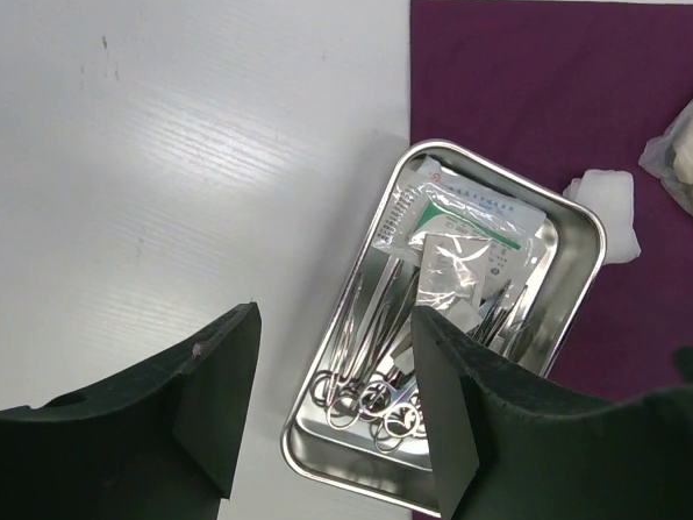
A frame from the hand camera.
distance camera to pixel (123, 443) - 2.5 inches
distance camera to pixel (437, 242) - 12.6 inches
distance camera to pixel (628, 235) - 13.3 inches
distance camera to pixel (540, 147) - 13.1 inches
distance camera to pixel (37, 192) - 11.6 inches
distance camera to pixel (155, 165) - 11.8 inches
